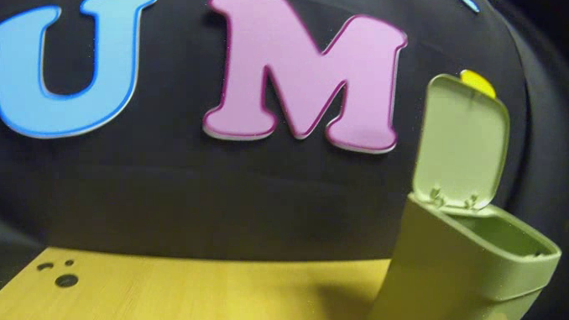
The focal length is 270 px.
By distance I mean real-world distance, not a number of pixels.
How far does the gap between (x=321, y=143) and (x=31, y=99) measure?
51.5cm

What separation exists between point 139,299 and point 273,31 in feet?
1.888

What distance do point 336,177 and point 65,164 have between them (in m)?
0.500

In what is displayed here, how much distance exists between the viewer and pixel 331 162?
0.484 meters

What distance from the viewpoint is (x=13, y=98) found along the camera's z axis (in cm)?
28.6

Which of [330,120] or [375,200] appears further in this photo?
[375,200]

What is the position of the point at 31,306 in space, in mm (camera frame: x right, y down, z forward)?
(-435, 276, 243)

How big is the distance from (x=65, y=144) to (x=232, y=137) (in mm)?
296

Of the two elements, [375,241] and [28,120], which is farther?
[375,241]

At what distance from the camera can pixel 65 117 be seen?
0.335 m

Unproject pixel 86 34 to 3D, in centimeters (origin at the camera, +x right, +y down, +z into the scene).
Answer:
(-28.3, -26.5, 31.1)

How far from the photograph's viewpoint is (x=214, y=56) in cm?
39.0

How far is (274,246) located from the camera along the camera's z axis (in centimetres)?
54.3

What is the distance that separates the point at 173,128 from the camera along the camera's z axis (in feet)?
1.337

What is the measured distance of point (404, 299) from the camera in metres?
0.271

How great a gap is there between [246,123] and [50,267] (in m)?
0.552

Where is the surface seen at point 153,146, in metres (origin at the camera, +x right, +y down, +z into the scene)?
(-0.211, -0.032, 0.408)

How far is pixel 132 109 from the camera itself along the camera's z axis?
377mm

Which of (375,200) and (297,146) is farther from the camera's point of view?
(375,200)

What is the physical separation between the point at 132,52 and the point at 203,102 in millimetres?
151

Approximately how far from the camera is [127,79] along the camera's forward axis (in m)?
0.357
